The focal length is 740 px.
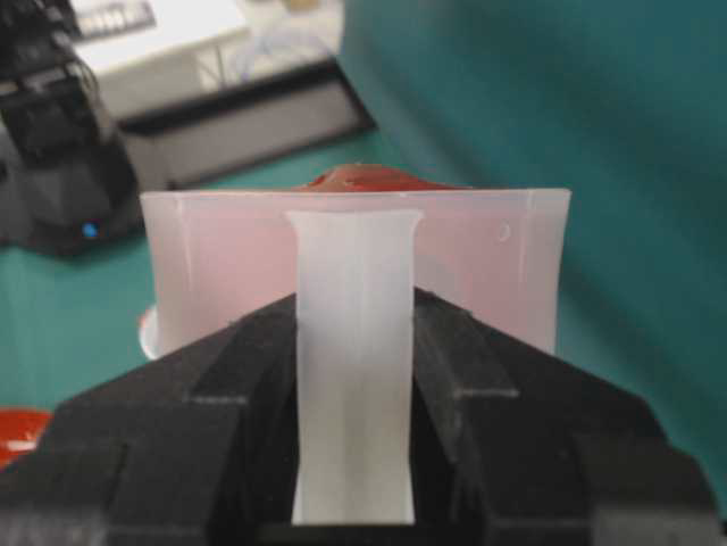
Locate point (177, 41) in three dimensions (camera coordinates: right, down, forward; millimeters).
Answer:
(-294, -391, 1193)

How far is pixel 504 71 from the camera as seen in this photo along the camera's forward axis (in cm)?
64.0

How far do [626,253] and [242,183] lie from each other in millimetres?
480

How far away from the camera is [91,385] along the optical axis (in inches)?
27.47

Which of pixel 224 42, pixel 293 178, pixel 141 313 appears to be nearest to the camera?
pixel 141 313

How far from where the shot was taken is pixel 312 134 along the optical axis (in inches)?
36.88

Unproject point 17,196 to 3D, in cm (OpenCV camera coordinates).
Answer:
(-40.6, -10.3, 87.4)

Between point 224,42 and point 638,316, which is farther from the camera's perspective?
point 224,42

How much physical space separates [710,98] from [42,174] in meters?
0.631

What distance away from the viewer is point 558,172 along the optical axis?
0.617 m

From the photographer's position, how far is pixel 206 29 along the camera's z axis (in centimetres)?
121.3

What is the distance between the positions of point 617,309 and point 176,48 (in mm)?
865

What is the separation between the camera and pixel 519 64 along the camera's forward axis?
617mm

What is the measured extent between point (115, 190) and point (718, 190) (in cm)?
61.0

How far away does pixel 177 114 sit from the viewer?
965 millimetres

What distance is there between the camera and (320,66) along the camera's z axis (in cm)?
101.6

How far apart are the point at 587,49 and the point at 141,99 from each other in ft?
2.644

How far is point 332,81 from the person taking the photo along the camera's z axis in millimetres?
1020

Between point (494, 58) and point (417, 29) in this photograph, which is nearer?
point (494, 58)

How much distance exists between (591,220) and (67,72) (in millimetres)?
526

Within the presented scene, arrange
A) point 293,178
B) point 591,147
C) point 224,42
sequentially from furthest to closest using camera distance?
point 224,42
point 293,178
point 591,147

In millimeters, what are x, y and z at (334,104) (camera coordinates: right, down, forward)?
(-33, -238, 981)

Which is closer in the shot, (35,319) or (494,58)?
(494,58)
